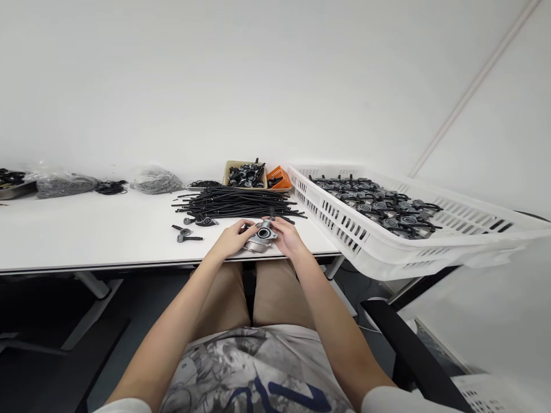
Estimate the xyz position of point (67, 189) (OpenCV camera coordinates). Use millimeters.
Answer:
(-688, -72, 556)

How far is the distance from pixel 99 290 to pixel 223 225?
0.888 metres

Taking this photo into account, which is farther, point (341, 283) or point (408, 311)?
point (341, 283)

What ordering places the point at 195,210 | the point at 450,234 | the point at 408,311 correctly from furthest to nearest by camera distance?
the point at 408,311 → the point at 450,234 → the point at 195,210

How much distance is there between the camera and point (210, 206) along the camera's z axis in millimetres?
536

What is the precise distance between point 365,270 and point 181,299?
0.347 m

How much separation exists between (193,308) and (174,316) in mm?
28

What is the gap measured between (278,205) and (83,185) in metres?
0.666

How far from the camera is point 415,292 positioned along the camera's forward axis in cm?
77.4

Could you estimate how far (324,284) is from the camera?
34.5 centimetres

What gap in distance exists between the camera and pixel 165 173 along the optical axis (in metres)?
0.648

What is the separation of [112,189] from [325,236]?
0.744 m

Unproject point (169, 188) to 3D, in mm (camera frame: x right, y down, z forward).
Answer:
(-389, -87, 642)

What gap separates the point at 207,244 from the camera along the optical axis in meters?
0.413

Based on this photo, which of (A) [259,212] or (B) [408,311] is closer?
(A) [259,212]

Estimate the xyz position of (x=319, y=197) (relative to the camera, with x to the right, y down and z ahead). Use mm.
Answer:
(121, -32, 512)

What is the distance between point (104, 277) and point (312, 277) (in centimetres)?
107.8

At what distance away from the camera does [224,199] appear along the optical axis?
21.71 inches

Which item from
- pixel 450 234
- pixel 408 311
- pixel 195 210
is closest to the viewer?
pixel 195 210

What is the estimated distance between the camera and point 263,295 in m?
0.549

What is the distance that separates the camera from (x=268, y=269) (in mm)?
620

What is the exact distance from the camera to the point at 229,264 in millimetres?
596

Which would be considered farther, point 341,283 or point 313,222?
point 341,283
